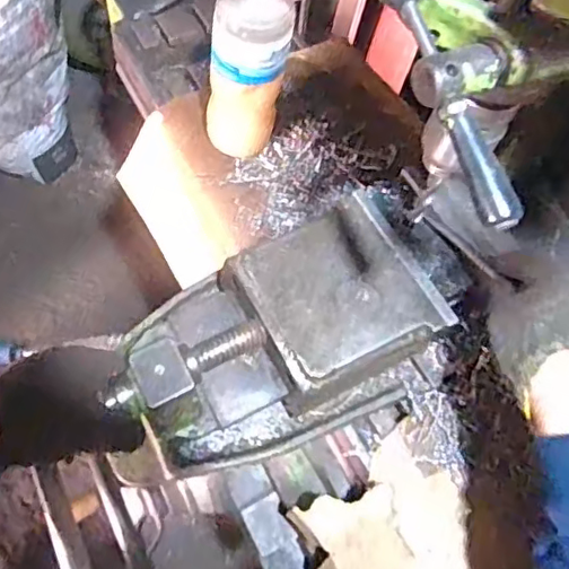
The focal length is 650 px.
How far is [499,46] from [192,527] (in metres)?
1.292

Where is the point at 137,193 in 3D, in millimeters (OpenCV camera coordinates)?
(-185, -114, 793)

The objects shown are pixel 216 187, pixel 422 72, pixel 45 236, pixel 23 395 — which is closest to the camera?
pixel 422 72

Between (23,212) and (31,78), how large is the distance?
40.5 cm

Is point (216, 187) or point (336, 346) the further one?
point (216, 187)

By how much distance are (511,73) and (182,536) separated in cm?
129.3

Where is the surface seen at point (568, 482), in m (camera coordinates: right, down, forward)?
(0.175, 0.120, 0.457)

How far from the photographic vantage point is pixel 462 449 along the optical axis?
0.657 metres

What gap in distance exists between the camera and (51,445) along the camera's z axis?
1.733ft

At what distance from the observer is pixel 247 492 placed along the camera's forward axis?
0.787 meters

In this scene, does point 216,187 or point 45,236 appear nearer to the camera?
point 216,187

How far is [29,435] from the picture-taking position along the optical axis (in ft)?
1.707

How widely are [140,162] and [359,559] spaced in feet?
1.594

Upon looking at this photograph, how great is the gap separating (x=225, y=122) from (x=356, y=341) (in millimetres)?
290

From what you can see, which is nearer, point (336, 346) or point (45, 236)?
point (336, 346)

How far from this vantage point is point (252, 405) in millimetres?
590

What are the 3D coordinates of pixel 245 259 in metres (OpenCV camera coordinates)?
(-0.037, -0.025, 0.593)

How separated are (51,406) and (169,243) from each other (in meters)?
0.281

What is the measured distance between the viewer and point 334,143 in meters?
0.767

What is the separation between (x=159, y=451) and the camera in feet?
1.951

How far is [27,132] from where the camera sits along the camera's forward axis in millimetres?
1558

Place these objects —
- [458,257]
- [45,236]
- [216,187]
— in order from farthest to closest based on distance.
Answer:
1. [45,236]
2. [216,187]
3. [458,257]

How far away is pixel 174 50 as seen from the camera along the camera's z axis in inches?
33.11
